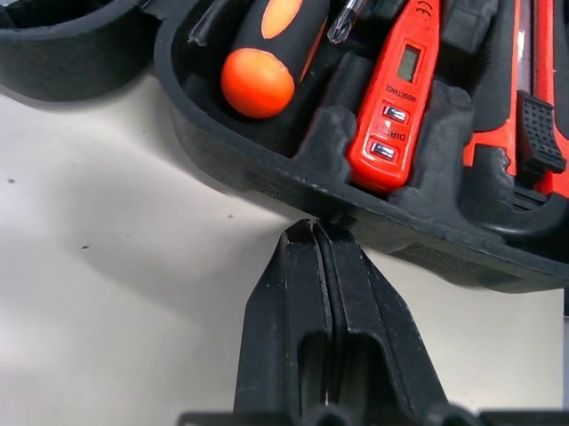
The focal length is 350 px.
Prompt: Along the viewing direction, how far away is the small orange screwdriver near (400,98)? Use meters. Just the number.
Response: 0.098

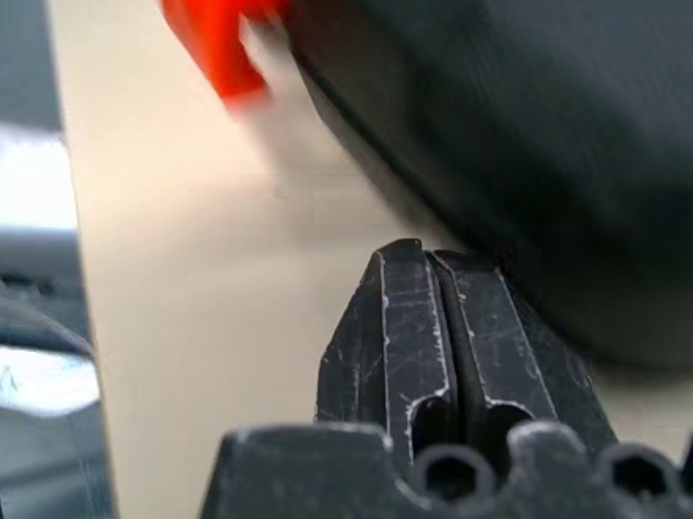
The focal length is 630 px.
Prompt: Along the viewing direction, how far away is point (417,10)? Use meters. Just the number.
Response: 0.093

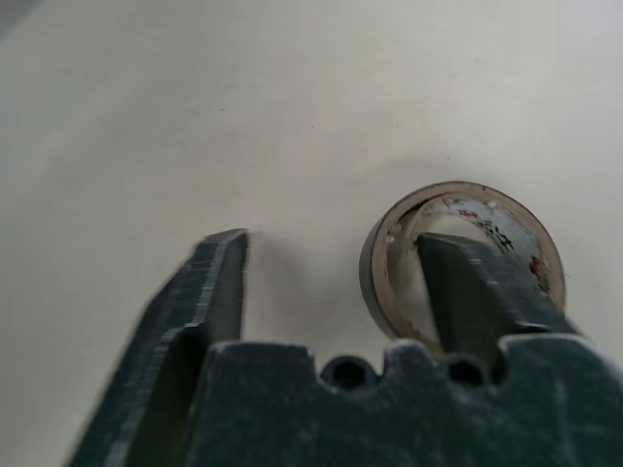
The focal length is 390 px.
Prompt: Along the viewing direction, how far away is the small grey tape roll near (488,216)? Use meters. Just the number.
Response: 0.115

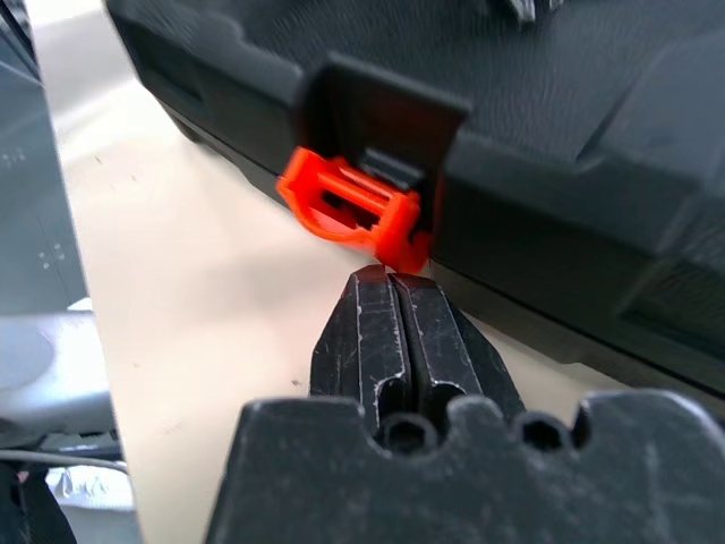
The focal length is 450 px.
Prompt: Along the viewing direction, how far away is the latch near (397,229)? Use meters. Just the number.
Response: 0.086

